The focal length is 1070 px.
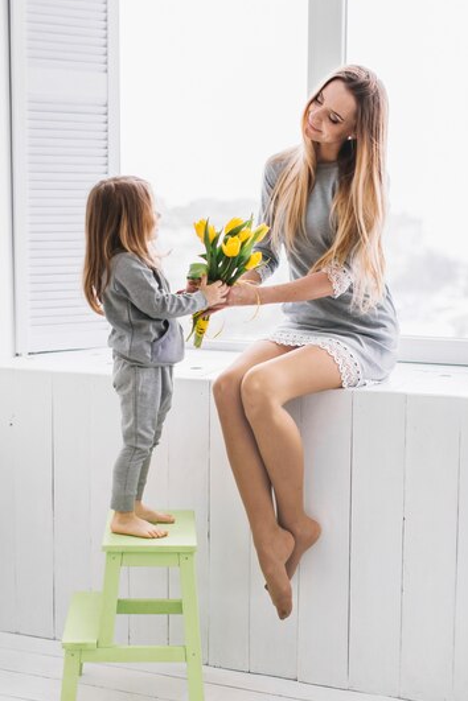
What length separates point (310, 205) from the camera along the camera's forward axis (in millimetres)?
2443

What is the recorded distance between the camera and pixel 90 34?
2.89 meters

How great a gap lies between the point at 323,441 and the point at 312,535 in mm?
208

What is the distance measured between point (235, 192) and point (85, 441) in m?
0.79

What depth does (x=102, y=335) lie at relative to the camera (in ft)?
9.85

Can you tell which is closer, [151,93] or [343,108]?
[343,108]

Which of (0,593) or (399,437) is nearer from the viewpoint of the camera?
(399,437)

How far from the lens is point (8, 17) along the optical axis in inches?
110

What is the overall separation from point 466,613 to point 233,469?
1.94ft

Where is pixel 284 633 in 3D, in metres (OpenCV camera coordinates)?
(0.12, 0.66, 2.49)

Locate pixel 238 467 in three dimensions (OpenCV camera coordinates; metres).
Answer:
(0.01, 0.26, 2.34)

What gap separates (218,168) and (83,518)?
1.00 meters

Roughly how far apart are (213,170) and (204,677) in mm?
1321

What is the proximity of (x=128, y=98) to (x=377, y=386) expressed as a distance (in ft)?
3.83

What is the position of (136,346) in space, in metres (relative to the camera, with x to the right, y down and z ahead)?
(-0.20, -0.01, 2.23)

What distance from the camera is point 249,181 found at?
9.45 ft

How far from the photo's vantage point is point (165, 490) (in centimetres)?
258

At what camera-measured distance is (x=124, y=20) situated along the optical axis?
2973 millimetres

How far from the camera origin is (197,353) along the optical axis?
2.93 meters

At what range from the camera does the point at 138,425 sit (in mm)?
2265

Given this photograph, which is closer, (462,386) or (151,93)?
(462,386)
